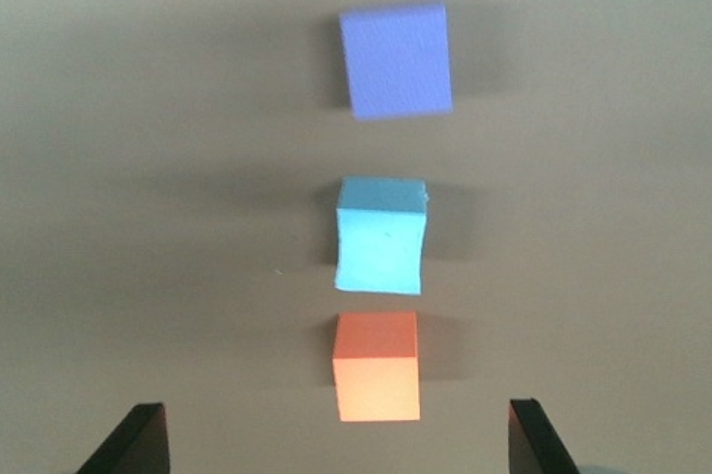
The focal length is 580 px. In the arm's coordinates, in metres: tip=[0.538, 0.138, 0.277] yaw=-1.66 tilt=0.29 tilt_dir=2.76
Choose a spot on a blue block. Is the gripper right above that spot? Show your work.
Blue block: pixel (381, 212)
Going straight down, the gripper lands at: (390, 136)
Offset right in the picture ≈ -0.003 m
Offset up in the picture ≈ -0.040 m
Picture right, in the arm's axes = (cos(yaw), sin(yaw)) = (cos(-1.66), sin(-1.66)) = (-0.089, -0.996)
Picture up, in the arm's axes = (-sin(yaw), cos(yaw)) = (0.996, -0.089)
Move = offset right · picture right + offset up · picture up = -0.003 · (-0.089, -0.996) + (-0.040) · (0.996, -0.089) = (-0.040, 0.007) m
Target = tip + move = (0.538, 0.138) + (-0.040, 0.007) = (0.498, 0.145) m
Length of the move = √((-0.040)² + 0.007²) = 0.041 m
Lined up (within 0.02 m)? 0.041 ≥ 0.02, so no
